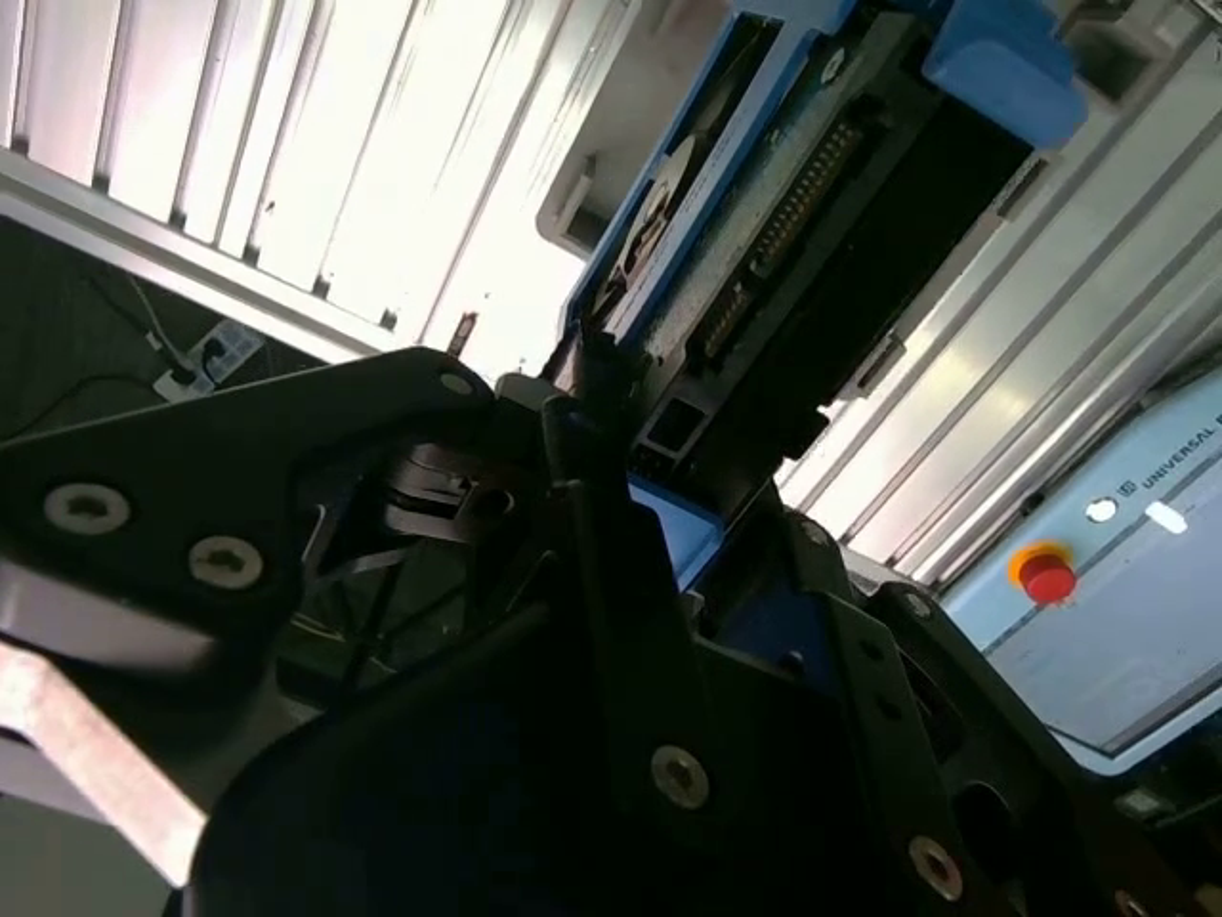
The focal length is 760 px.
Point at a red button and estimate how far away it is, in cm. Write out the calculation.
Location: (1041, 575)
Opposite edges: (1047, 554), (1047, 602)
Size in the image = 602 - 554 = 48 px
Actual size ~ 2.9 cm
Depth = focal length * actual size / size in the image = 760 * 2.9 / 48 = 45.9 cm
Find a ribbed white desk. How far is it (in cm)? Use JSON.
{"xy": [346, 155], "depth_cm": 38.4}
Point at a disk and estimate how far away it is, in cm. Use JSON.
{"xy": [802, 191], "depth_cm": 10.3}
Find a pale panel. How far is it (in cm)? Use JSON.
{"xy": [1146, 640], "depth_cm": 49.9}
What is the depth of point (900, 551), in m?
0.51
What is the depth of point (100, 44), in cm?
35.9
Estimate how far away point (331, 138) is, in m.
0.38
